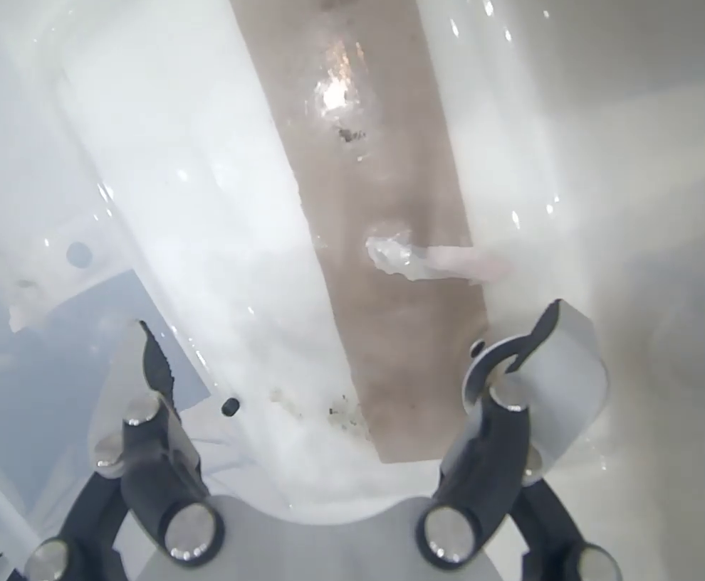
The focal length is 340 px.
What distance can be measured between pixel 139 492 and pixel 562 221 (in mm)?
144

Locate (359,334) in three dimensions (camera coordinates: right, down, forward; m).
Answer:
(0.003, 0.019, 0.148)

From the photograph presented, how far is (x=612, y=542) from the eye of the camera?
161mm

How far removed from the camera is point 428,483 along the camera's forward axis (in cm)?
16.8

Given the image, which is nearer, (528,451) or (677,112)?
(528,451)

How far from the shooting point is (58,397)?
19.7cm

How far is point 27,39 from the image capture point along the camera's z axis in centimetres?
12.9

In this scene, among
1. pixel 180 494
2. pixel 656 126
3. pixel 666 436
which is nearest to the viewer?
pixel 180 494

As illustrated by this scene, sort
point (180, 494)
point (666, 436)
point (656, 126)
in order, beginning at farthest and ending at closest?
1. point (666, 436)
2. point (656, 126)
3. point (180, 494)

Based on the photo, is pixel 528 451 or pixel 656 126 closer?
pixel 528 451

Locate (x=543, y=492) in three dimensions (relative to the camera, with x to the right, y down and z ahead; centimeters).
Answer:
(4.7, 4.9, 8.2)

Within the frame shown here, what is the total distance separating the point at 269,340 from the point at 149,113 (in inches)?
4.25

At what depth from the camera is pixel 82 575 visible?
0.179 feet

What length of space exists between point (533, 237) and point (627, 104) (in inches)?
1.88

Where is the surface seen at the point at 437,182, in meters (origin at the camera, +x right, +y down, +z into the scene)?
(0.030, -0.038, 0.124)

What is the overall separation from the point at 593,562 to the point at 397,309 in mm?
94

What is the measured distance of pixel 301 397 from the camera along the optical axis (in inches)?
6.44

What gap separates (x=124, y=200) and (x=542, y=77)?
168 mm

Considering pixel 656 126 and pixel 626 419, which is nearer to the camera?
pixel 656 126

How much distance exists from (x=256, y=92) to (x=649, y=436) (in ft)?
0.68

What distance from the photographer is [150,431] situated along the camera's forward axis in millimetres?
73

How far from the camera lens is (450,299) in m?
0.14

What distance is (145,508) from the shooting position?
2.35 inches
